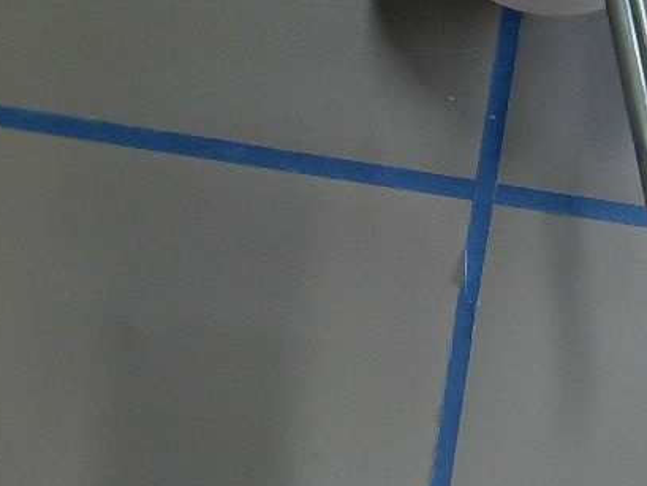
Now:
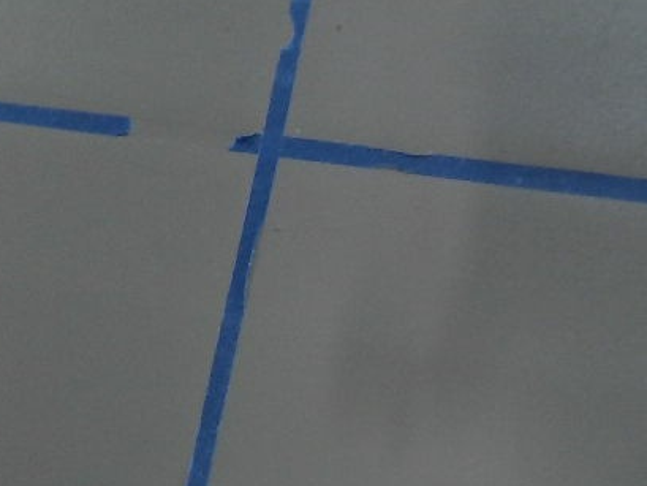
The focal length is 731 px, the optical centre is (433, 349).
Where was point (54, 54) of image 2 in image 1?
out of view
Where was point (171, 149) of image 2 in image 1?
out of view
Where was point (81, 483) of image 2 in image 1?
out of view
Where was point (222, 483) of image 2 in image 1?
out of view
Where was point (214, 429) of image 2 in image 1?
out of view
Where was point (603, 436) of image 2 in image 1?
out of view
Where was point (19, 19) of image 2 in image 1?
out of view
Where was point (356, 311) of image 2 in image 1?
out of view
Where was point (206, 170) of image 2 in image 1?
out of view
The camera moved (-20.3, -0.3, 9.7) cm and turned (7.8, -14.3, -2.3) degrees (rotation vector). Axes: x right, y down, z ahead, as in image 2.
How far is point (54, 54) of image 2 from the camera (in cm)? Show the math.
Match in image 1: out of view, so can't triangulate
Estimated depth ≈ 35.9 cm
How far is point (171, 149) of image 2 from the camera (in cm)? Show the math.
Match in image 1: out of view, so can't triangulate
Estimated depth ≈ 34.1 cm
